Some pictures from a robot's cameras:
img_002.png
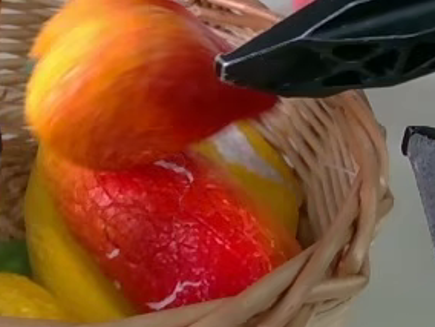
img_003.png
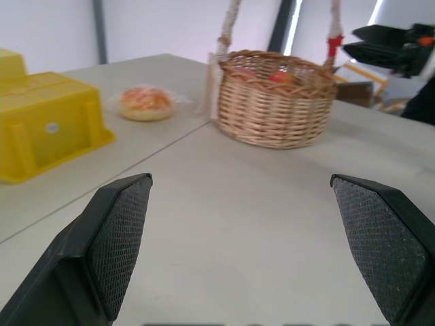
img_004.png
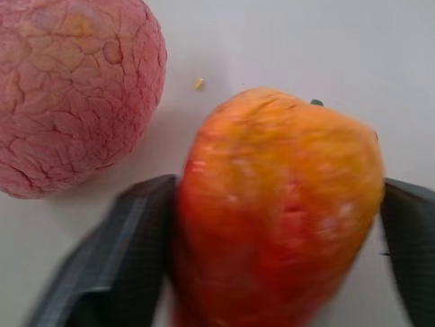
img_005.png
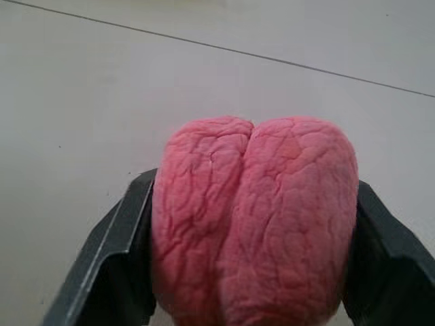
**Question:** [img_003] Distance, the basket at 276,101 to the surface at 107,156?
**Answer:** roughly 236 mm

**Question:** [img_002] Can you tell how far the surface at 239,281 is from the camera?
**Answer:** 169 mm or so.

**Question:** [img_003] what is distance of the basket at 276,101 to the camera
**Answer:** 369 mm from the camera.

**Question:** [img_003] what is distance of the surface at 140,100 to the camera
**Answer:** The surface at 140,100 sits about 436 mm away.

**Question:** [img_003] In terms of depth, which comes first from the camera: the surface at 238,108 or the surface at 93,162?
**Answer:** Going with the surface at 93,162.

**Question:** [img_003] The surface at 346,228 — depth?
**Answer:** It's roughly 94 mm from the lens.

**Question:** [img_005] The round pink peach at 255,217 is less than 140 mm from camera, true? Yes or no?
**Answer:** Yes

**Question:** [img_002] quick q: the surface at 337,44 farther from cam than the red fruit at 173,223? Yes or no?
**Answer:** No

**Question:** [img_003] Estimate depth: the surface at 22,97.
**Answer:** Roughly 299 mm from the viewpoint.

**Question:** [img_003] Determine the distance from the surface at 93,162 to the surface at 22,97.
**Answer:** Close to 104 mm.

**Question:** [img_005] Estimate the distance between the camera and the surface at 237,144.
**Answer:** 68 mm or so.

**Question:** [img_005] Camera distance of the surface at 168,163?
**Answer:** It's about 67 mm away.

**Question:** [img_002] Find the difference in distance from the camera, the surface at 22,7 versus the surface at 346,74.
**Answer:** The surface at 22,7 is 115 mm farther back.

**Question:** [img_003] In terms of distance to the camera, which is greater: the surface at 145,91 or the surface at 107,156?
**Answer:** The farther one is the surface at 145,91.

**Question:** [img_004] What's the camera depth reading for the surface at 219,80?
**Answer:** 145 mm, roughly.

